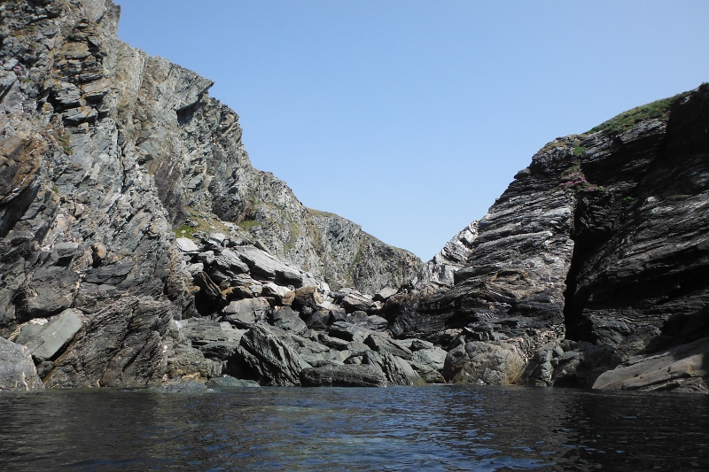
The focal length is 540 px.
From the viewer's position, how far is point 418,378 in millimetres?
41562

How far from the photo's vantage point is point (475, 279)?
6078 centimetres

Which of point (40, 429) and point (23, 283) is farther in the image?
point (23, 283)

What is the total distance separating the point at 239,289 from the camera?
68562mm

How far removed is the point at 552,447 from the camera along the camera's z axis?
46.5 feet

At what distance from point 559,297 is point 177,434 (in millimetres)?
46648

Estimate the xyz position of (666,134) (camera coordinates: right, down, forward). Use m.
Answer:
(32.44, -10.58, 56.03)

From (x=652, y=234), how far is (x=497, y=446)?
1597 inches

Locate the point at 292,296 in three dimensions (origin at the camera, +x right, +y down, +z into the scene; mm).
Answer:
(-8266, 7973, 71375)

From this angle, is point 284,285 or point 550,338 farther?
point 284,285

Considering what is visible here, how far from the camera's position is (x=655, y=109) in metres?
61.8

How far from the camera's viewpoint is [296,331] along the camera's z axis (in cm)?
5931

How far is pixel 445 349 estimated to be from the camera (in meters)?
55.8

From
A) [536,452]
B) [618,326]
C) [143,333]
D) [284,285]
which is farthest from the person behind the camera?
[284,285]

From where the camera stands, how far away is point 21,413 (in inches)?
744

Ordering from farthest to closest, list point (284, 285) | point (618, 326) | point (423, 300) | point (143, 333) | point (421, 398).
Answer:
1. point (284, 285)
2. point (423, 300)
3. point (618, 326)
4. point (143, 333)
5. point (421, 398)

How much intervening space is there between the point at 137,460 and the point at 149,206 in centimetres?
4897

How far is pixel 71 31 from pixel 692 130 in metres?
60.3

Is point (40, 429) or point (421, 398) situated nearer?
point (40, 429)

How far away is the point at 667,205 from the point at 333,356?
32940 mm

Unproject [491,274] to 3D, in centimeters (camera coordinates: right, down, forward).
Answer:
(1523, 434, 6000)

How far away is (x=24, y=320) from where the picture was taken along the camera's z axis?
34.1 metres

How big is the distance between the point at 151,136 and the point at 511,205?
52.5 m
